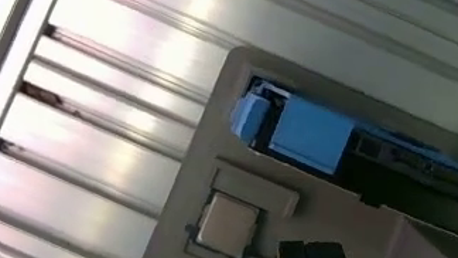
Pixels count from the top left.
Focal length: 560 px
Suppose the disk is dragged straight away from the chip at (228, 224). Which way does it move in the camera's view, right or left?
Right

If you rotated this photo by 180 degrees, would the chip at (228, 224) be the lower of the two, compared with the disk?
No

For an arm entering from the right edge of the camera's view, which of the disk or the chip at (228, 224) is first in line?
The disk

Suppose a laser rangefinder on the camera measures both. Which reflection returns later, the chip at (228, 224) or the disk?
The chip

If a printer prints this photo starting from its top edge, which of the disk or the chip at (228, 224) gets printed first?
The disk

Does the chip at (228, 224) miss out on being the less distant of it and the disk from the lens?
Yes

